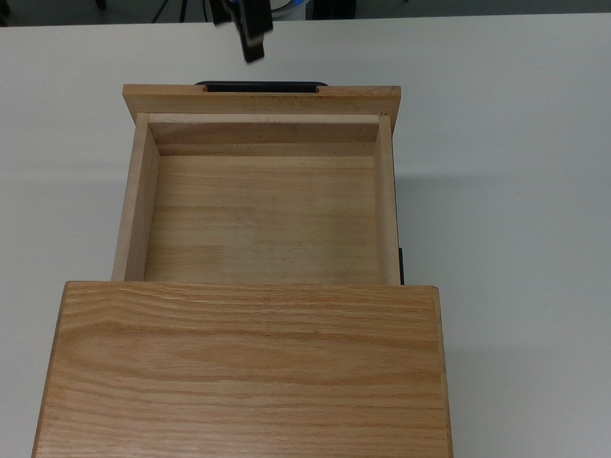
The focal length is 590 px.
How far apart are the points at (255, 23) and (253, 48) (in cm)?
3.9
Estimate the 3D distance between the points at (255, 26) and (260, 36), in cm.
3.0
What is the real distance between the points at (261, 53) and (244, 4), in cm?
7.3
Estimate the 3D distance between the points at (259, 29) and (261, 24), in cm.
0.5
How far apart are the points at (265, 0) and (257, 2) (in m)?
0.008
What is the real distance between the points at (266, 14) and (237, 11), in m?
0.03
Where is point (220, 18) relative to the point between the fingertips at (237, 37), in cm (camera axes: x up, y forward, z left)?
2.7, 1.5, 2.1
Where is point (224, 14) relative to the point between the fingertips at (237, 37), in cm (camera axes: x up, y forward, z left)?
3.1, 1.4, 1.7
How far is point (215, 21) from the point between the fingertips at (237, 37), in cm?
3.8
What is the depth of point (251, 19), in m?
0.56
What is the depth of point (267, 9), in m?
0.56
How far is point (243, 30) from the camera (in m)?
0.58
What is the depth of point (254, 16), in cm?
58.2
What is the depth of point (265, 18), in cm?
56.6
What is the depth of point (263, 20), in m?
0.57
